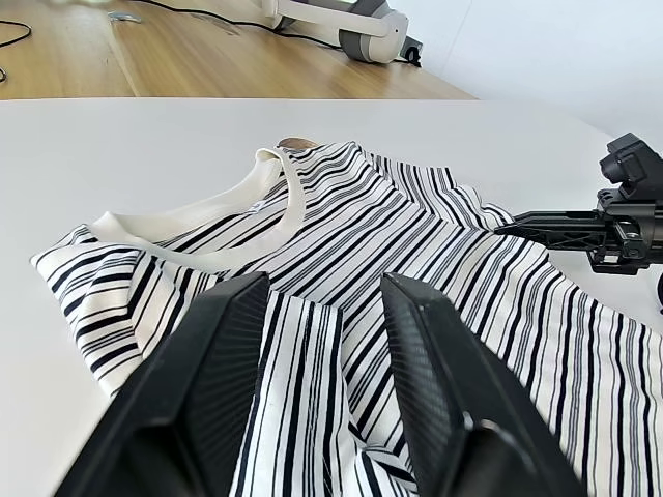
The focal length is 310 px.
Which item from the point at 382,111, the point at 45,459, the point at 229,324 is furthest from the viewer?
the point at 382,111

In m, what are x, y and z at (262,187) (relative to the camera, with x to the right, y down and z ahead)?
(-0.064, -0.068, 0.272)

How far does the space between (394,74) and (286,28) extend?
0.805 ft

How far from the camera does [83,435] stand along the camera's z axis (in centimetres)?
13.4

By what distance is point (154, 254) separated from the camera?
19.5cm

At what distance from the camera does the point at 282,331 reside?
18.1cm

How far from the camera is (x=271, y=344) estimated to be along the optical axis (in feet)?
0.568

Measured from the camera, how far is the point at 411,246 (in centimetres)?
26.8

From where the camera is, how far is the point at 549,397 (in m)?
0.200

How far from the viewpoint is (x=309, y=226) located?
25.7 cm

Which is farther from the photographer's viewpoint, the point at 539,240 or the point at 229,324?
the point at 539,240

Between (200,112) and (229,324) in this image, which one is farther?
(200,112)

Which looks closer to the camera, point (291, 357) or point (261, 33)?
point (291, 357)

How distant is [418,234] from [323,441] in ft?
0.624

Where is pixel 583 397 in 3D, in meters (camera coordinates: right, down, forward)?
(0.162, 0.086, 0.206)

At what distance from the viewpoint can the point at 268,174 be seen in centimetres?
28.5

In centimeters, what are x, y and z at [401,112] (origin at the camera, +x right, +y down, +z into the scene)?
(10.2, -24.4, 49.7)

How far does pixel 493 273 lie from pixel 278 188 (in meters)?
0.196

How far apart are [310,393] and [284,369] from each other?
0.061 feet

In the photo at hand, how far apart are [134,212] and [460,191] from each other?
0.303 m

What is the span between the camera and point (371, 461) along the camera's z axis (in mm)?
146

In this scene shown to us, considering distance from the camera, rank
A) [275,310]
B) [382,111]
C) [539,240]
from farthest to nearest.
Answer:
[382,111], [539,240], [275,310]

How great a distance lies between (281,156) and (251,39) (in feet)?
1.373
